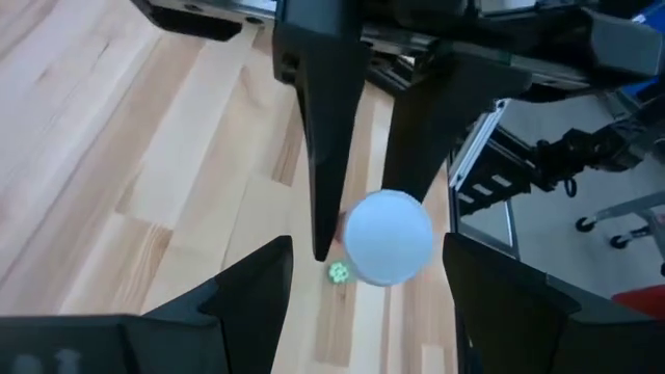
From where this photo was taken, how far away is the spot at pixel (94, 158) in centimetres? approx. 25.6 centimeters
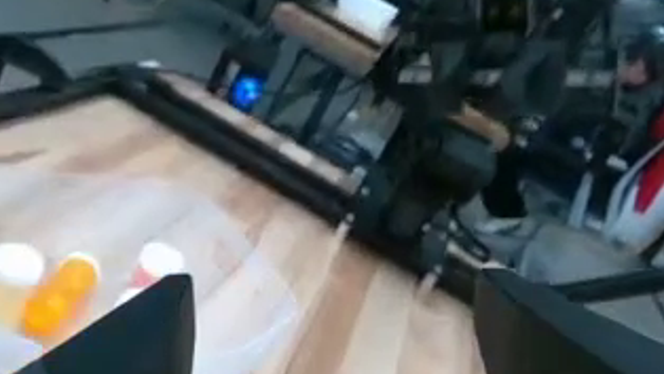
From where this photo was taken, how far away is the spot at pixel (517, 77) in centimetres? approx. 57.1 centimeters
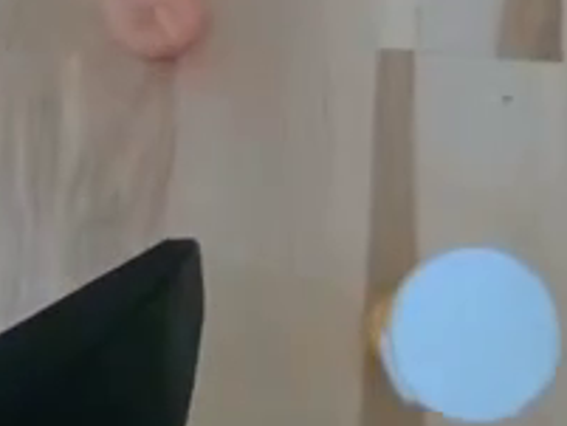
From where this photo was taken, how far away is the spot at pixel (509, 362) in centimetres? approx. 13.9 centimeters
